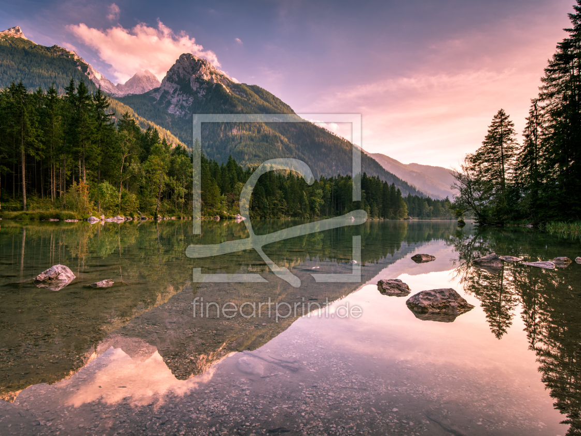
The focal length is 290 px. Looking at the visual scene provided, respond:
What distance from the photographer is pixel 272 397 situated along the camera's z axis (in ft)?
10.3

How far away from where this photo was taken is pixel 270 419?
8.94ft

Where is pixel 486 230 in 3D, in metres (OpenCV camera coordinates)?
(27.75, 1.75, 43.27)

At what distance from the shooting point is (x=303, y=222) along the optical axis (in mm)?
75063

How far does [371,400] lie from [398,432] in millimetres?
486

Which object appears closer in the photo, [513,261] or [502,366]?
[502,366]

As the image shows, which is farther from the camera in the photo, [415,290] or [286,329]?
[415,290]

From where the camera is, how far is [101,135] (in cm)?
4860

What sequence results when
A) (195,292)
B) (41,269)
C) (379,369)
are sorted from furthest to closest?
(41,269), (195,292), (379,369)

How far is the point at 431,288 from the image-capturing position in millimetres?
8911

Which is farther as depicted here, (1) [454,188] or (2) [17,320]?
(1) [454,188]

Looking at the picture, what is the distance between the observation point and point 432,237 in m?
30.9

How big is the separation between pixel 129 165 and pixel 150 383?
2511 inches

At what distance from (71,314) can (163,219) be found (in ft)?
194

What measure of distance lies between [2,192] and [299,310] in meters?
63.5

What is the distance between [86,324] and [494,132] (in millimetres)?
56635

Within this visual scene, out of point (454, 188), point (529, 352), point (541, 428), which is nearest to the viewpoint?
point (541, 428)

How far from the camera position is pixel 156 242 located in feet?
60.8

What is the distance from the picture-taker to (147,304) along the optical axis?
6.23 m

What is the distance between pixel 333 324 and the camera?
556 cm

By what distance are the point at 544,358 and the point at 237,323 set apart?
4698 millimetres

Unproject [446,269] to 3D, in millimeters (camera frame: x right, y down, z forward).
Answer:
(6181, 2062, 12071)

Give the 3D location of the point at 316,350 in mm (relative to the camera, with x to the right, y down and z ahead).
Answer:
(370, 1954, 4382)
